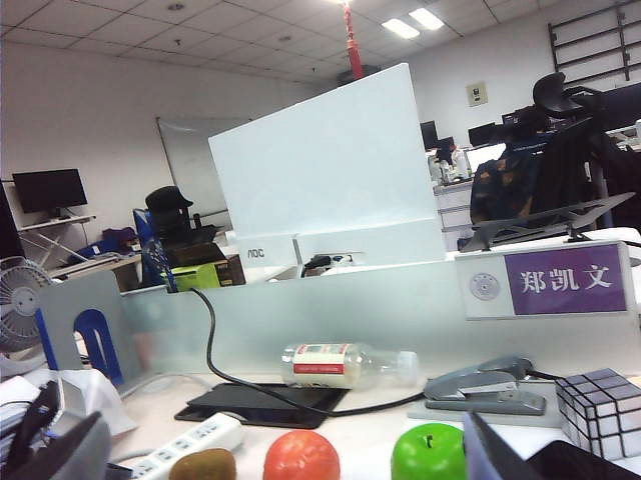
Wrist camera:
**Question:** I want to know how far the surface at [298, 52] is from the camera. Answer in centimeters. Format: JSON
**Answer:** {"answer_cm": 549.5}

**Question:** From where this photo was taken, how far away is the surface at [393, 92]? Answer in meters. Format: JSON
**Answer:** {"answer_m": 0.721}

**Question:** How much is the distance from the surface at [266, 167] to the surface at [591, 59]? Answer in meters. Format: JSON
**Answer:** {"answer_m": 6.100}

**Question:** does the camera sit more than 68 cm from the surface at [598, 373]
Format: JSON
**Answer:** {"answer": false}

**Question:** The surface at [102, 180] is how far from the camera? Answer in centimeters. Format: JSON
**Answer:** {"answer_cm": 419.5}

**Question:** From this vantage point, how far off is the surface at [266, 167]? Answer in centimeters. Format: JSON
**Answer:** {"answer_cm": 94.5}

